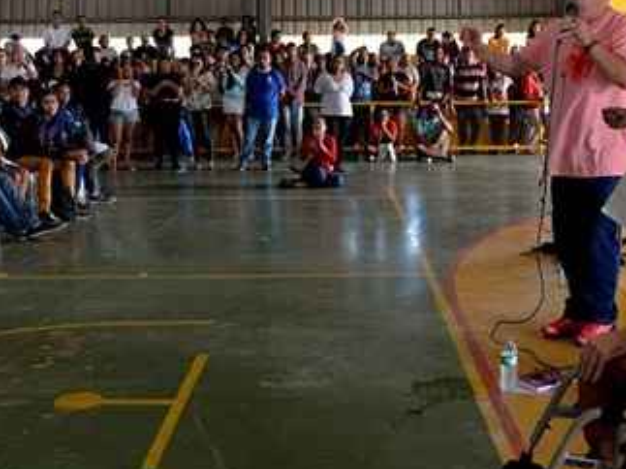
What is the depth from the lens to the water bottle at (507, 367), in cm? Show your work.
Edges: (509, 341), (508, 393)
Actual span parallel to the image plane ≈ 15.5 cm
Span in the image = √((509 − 508)² + (393 − 341)²) = 52 px
Focal length ≈ 990 px
Distance from the camera = focal length × actual span / span in the image = 990 × 15.5 / 52 = 295.1 cm
